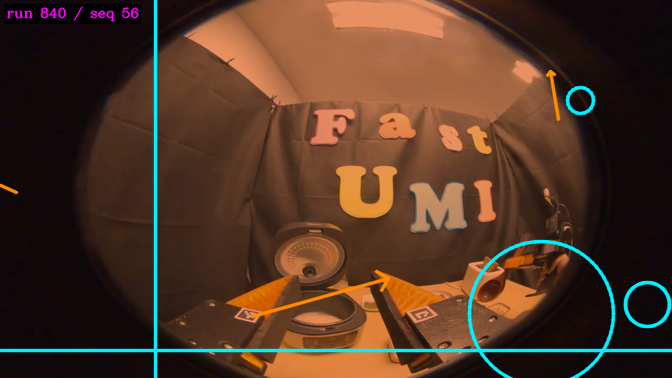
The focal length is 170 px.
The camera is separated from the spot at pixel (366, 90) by 2.401 m.
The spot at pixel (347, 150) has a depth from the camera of 1.045 m.
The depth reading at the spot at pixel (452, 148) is 0.909 m.
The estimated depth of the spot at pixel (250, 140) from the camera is 1.015 m.
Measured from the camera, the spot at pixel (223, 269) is 0.699 m away.
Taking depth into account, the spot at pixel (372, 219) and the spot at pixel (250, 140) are 0.993 m apart.
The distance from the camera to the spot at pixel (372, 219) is 0.901 m.
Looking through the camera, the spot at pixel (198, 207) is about 0.628 m away.
